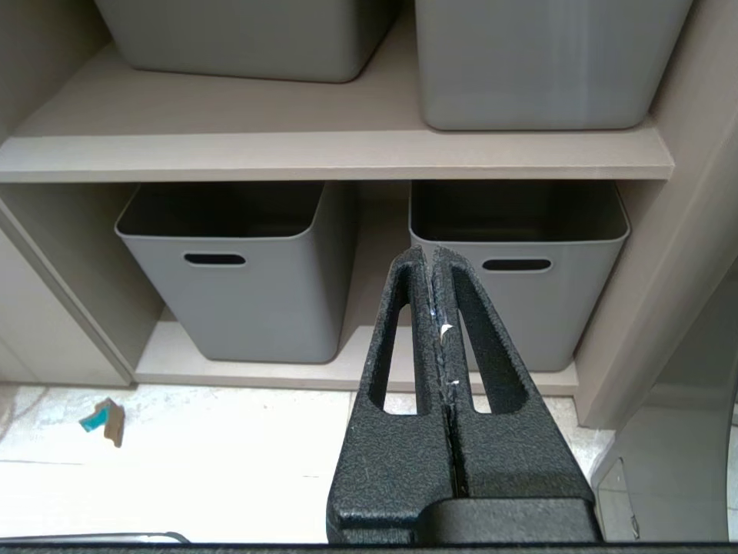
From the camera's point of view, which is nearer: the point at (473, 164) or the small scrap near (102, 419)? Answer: the point at (473, 164)
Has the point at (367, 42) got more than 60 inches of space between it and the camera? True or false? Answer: false
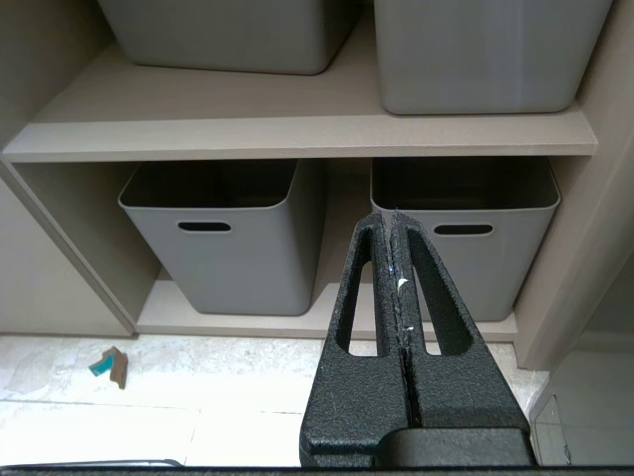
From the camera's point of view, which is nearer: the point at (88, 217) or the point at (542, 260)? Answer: the point at (542, 260)
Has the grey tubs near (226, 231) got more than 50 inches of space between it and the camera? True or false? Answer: false
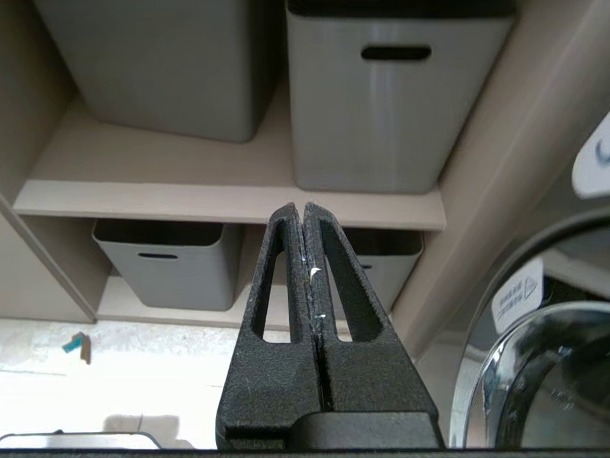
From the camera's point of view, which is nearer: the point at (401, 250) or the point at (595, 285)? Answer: the point at (595, 285)
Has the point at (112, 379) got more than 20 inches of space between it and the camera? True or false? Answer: true
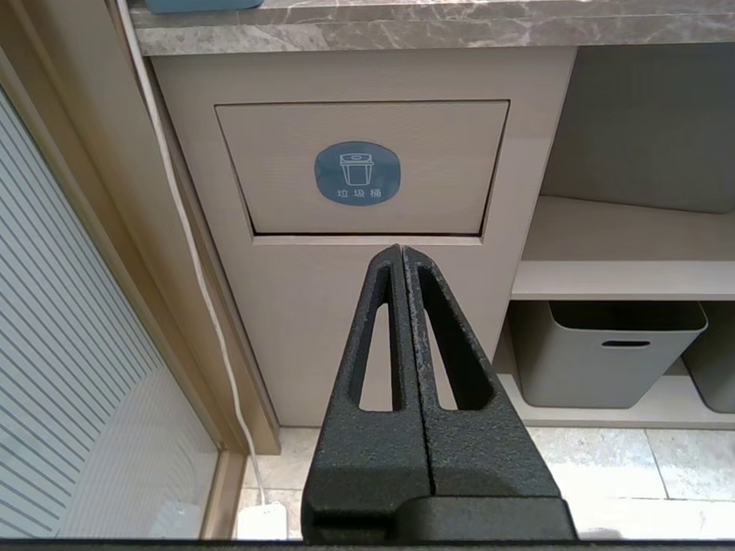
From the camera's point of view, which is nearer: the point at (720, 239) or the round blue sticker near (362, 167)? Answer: the round blue sticker near (362, 167)
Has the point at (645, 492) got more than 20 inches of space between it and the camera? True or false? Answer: true
